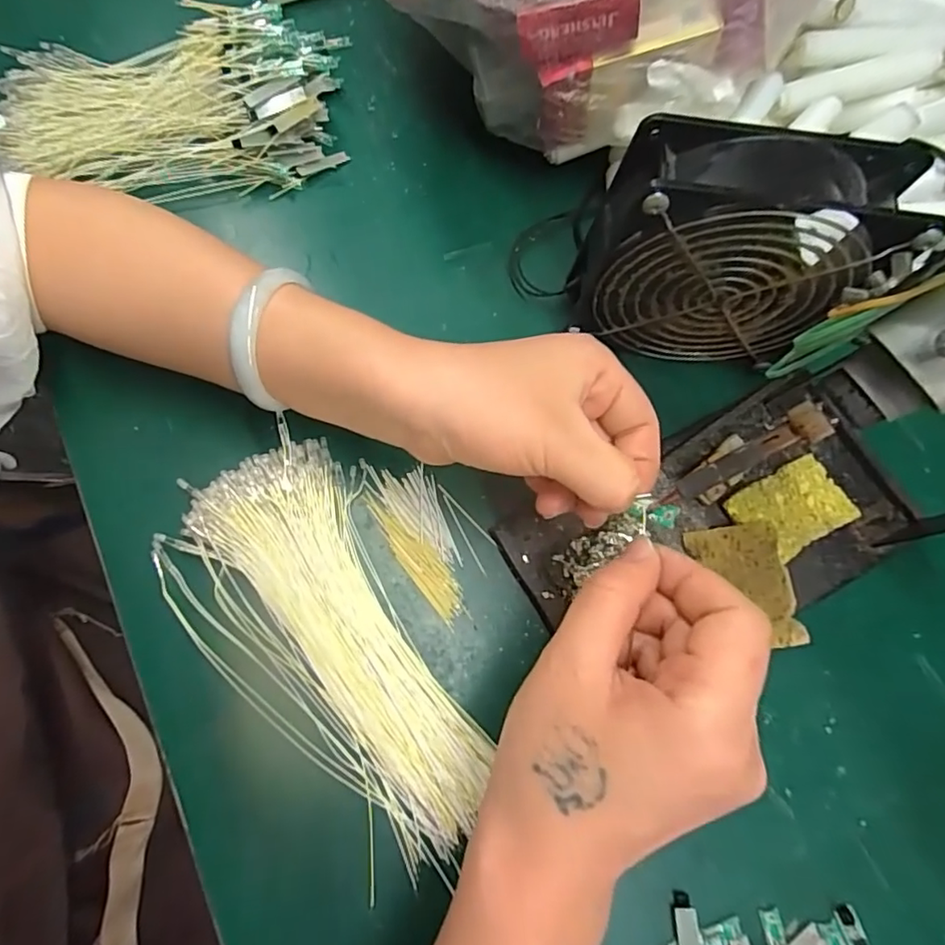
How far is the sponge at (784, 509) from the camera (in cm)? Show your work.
Edges: (733, 522), (824, 466)
Real span: about 5.3 cm
Apparent span = sqrt((824 - 733)^2 + (522 - 466)^2) = 107 px
Focal length: about 570 px
Depth = focal length * real span / apparent span = 570 * 5.3 / 107 = 28.2 cm
